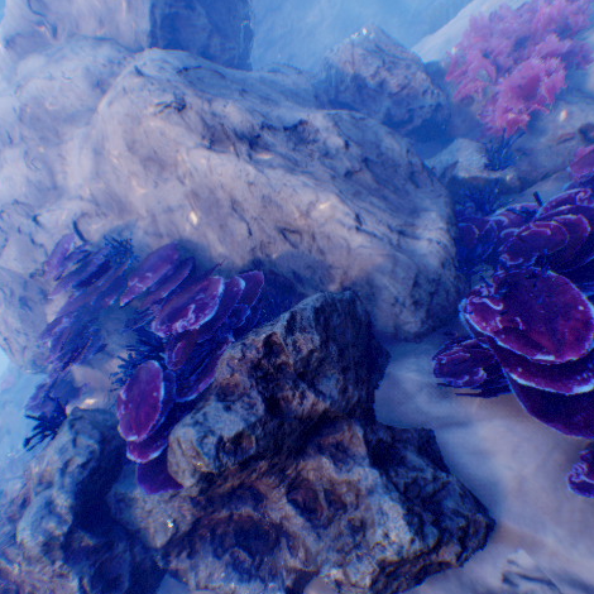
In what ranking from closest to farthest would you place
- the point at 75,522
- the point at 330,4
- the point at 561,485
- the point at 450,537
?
the point at 450,537 < the point at 561,485 < the point at 75,522 < the point at 330,4

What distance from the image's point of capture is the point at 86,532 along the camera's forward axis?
3.79 metres

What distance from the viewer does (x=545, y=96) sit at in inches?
251

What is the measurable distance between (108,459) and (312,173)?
4169 mm

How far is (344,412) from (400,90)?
22.7ft

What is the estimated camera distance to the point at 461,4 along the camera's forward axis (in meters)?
15.2

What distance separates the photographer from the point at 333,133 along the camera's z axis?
5.59 m

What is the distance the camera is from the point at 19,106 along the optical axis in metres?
7.53

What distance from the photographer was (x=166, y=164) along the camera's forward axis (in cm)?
582

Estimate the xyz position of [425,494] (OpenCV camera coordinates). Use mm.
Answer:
(1035, 1616, 3224)

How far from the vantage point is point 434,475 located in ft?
10.9

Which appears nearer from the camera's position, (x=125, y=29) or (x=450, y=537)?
(x=450, y=537)

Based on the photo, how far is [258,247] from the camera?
17.4 ft

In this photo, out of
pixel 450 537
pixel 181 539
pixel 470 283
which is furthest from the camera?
pixel 470 283

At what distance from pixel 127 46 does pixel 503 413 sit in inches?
339

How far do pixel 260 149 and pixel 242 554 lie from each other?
4.76 metres

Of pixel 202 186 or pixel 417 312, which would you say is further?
pixel 202 186

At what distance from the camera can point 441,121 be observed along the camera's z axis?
8189 mm

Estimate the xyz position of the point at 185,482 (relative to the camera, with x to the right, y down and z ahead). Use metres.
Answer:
(-0.96, 1.59, 3.29)

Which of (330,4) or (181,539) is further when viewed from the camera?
(330,4)

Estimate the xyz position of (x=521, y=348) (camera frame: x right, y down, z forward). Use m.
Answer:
(1.75, 0.42, 3.26)

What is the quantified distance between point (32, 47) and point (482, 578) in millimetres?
12409

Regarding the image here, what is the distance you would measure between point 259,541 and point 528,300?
3425 mm
